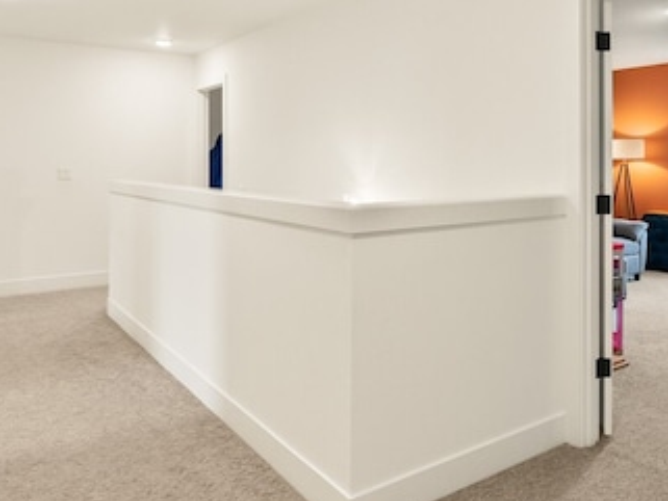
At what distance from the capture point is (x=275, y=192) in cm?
547

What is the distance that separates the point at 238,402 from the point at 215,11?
3.17 m

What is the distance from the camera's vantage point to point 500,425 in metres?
2.72

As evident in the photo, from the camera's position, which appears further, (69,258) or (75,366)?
(69,258)

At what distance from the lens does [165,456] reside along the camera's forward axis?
2932mm

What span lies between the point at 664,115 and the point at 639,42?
167cm

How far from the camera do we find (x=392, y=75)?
13.0 feet

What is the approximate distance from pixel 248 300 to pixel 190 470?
0.70m

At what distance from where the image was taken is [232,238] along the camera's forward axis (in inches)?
121

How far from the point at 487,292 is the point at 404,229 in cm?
53

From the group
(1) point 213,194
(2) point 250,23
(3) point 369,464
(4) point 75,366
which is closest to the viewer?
(3) point 369,464

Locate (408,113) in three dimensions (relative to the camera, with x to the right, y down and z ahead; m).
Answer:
(0.45, -0.83, 3.85)

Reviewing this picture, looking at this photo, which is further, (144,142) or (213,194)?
(144,142)

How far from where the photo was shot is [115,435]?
10.4 feet

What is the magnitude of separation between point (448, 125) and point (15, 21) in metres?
4.02

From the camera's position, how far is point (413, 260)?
2.38 meters

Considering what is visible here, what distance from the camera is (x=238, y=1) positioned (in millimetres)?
4678

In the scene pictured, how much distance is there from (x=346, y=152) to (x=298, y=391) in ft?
7.51

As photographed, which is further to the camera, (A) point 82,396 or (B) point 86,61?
(B) point 86,61

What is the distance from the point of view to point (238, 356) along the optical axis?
3107 mm

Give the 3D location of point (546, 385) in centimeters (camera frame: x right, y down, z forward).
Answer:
(94, 58, 290)

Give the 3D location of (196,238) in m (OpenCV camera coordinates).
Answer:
(-0.70, -0.08, 3.50)

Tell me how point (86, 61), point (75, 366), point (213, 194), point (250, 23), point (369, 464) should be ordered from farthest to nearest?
1. point (86, 61)
2. point (250, 23)
3. point (75, 366)
4. point (213, 194)
5. point (369, 464)
